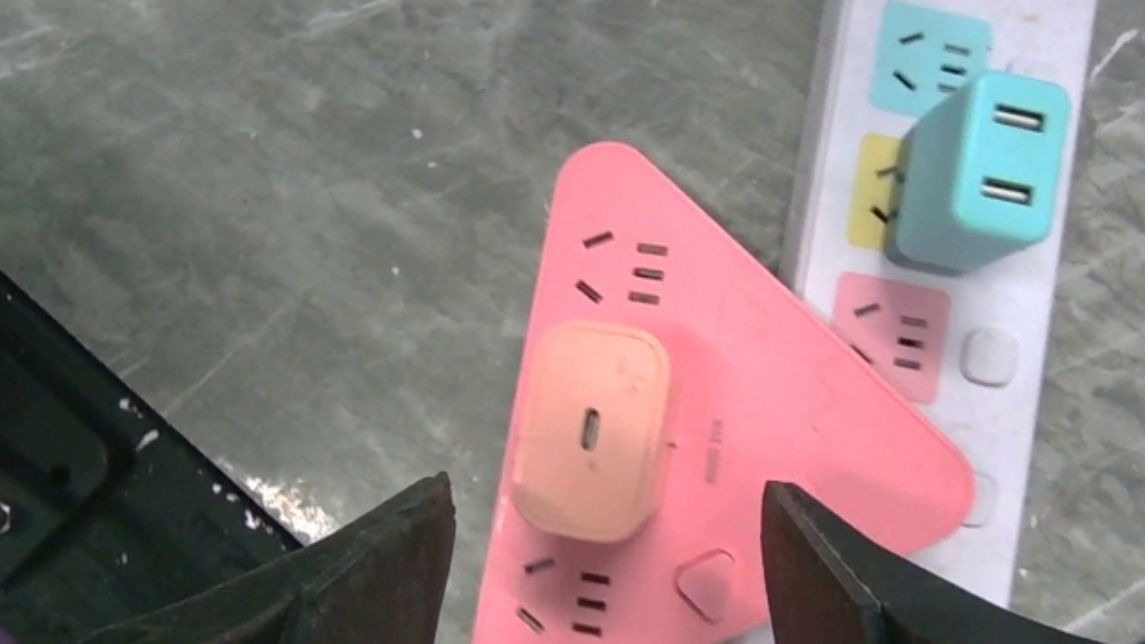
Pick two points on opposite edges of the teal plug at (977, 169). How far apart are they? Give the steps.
True size ≈ 5.0 cm
Opposite edges: (960, 272), (995, 70)
Size in the image = √((995 − 960)² + (272 − 70)²) = 205 px
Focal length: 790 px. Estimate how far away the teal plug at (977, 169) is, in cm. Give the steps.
Distance = focal length × true size / size in the image = 790 × 5.0 / 205 = 19.3 cm
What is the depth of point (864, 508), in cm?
18.6
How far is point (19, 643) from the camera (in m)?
0.228
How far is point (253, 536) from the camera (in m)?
0.237
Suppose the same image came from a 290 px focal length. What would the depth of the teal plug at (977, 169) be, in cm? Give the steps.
Distance = focal length × true size / size in the image = 290 × 5.0 / 205 = 7.1 cm
